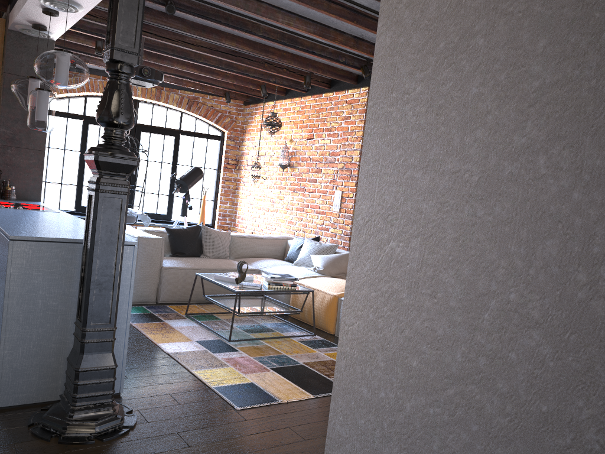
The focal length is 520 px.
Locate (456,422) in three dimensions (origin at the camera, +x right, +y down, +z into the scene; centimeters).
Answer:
(20, 24, 66)

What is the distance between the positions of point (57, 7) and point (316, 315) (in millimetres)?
3269

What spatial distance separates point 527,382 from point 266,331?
4.00 m

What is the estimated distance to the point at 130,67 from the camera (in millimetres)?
2367

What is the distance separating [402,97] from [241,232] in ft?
25.2

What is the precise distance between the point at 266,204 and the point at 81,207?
2.93 meters

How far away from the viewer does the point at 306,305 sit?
4.93 metres

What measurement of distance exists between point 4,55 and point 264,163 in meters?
3.80

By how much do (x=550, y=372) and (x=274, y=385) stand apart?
2.83m

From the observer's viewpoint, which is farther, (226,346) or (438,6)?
(226,346)

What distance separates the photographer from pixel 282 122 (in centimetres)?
760

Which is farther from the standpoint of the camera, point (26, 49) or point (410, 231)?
point (26, 49)

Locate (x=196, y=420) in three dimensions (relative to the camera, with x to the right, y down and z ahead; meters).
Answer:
(-0.54, 0.96, 2.64)

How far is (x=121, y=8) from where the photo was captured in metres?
2.31

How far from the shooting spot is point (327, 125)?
6.74 m

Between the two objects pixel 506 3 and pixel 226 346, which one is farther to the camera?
pixel 226 346

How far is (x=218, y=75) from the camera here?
686 cm

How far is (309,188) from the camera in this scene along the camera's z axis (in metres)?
6.98

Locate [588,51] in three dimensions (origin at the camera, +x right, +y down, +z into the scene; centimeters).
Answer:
(30, -19, 56)

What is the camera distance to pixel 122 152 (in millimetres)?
2350

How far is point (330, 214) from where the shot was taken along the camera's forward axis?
259 inches

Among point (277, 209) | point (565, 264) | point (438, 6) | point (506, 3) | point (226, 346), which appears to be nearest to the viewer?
point (565, 264)

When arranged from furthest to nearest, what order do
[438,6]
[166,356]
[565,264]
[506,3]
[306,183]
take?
[306,183] > [166,356] > [438,6] > [506,3] > [565,264]
